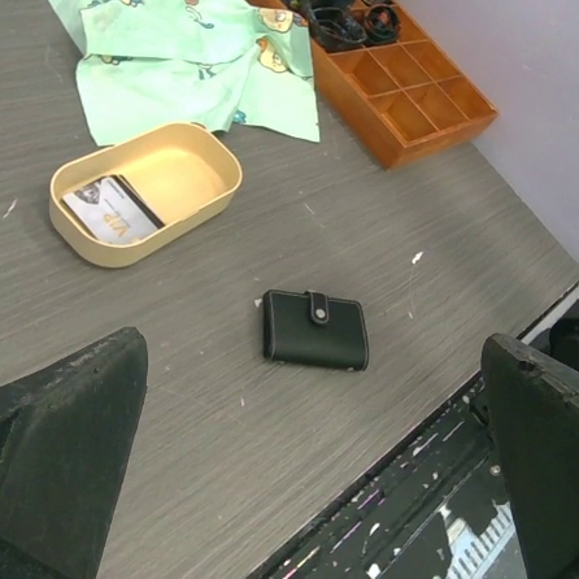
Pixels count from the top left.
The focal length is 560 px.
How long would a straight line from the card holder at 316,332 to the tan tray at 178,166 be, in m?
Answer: About 0.234 metres apart.
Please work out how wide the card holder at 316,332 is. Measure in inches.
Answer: The card holder at 316,332: about 2.9 inches.
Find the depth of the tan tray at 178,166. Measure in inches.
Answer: Roughly 23.7 inches.
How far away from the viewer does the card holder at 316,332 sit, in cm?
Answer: It's roughly 54.5 centimetres from the lens.
